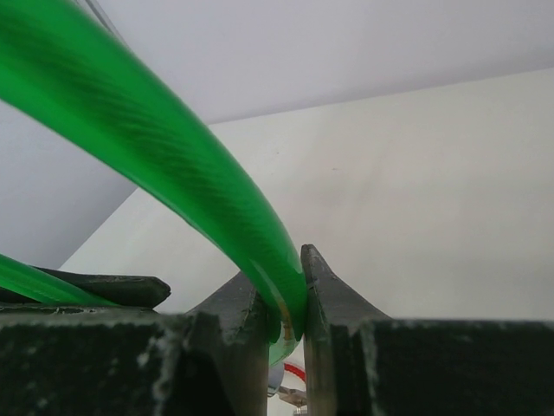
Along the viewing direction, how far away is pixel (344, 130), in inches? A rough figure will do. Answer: ~22 inches
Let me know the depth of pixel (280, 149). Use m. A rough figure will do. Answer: ~0.60 metres
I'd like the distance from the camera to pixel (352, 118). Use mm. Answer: ~565 millimetres
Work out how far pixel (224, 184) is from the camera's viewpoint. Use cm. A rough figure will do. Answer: ~6 centimetres
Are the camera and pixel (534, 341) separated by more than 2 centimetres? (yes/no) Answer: Yes
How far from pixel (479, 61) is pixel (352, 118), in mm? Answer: ~185 millimetres
